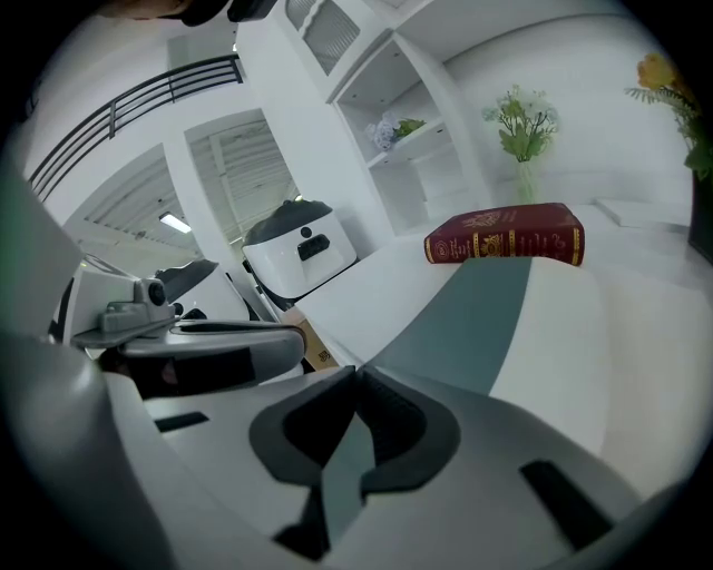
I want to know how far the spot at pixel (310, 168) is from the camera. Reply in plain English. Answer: The distance between the lens and the spot at pixel (310, 168) is 107.8 centimetres.
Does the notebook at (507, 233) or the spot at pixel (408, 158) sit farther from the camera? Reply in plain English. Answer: Given the notebook at (507, 233) and the spot at pixel (408, 158), the farther one from the lens is the spot at pixel (408, 158).
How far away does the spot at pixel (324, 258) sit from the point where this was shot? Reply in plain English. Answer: The range from the camera to the spot at pixel (324, 258) is 81.8 centimetres.
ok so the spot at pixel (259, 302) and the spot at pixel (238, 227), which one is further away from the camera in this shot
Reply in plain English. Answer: Comparing the spot at pixel (259, 302) with the spot at pixel (238, 227), the object at greater depth is the spot at pixel (238, 227).
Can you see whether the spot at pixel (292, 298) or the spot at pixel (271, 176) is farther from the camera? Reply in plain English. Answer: Depth comparison of the spot at pixel (292, 298) and the spot at pixel (271, 176): the farther is the spot at pixel (271, 176).
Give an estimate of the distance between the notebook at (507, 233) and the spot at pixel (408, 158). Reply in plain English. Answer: The notebook at (507, 233) and the spot at pixel (408, 158) are 49.1 centimetres apart.
